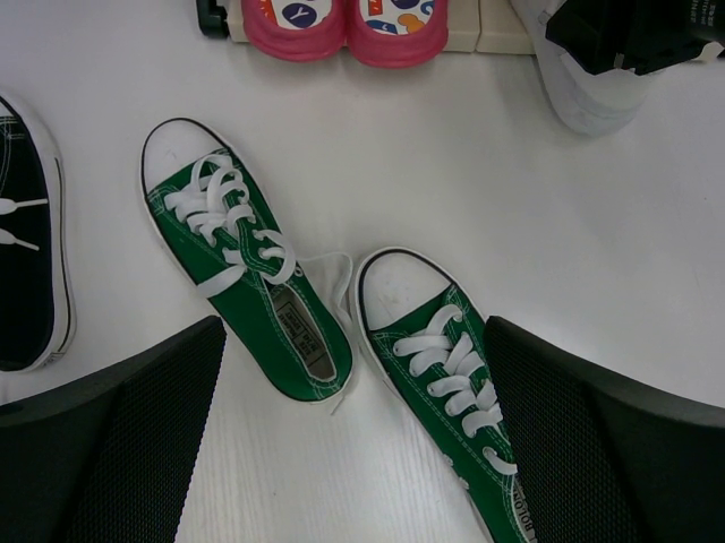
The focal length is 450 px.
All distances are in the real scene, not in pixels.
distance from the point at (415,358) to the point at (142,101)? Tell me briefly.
0.334 metres or so.
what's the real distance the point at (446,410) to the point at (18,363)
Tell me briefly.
About 0.301 metres.
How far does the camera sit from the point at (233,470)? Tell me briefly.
Around 0.327 metres.
